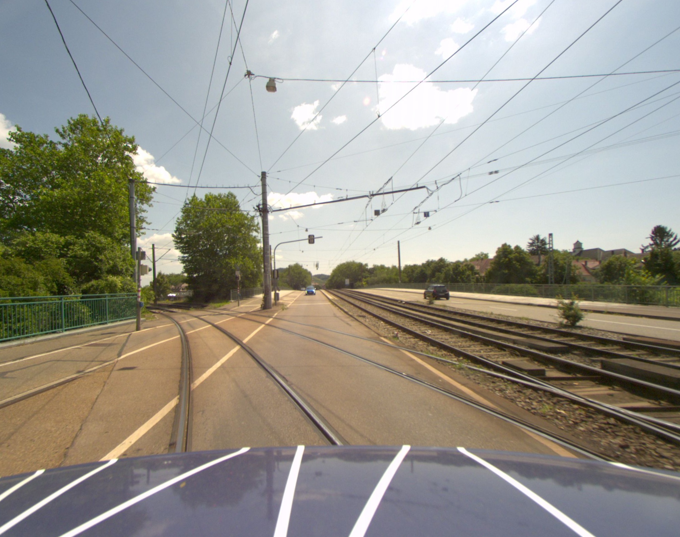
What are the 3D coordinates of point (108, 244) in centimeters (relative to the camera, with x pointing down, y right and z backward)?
(-131, -1208, -1493)

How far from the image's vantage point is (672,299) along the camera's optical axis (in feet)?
68.4

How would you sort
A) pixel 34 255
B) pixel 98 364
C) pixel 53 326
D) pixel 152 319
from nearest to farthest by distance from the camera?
1. pixel 98 364
2. pixel 53 326
3. pixel 34 255
4. pixel 152 319

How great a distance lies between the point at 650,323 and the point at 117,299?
23.6 metres

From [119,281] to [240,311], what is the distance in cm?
1002

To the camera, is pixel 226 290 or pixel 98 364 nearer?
pixel 98 364

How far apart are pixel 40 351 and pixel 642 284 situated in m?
31.3

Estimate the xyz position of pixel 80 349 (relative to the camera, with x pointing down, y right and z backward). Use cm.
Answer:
(236, -768, -815)

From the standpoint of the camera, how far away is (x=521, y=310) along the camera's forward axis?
20.7 m

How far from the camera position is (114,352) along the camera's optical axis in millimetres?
7827

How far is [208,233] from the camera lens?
119 feet

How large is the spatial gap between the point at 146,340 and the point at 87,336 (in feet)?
10.6

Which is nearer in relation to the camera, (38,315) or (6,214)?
(38,315)

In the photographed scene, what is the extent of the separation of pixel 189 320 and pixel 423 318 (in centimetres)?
1289

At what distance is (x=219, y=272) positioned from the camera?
35201 millimetres

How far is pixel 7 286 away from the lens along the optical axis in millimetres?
8953

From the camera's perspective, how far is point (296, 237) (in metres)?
25.0

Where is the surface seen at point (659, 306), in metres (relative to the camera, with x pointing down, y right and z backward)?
(2.28, 18.15, -20.41)

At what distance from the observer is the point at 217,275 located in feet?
117

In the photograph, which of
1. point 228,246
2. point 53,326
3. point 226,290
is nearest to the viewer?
point 53,326

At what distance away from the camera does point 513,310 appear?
20.8 m

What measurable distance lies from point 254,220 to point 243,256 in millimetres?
5752
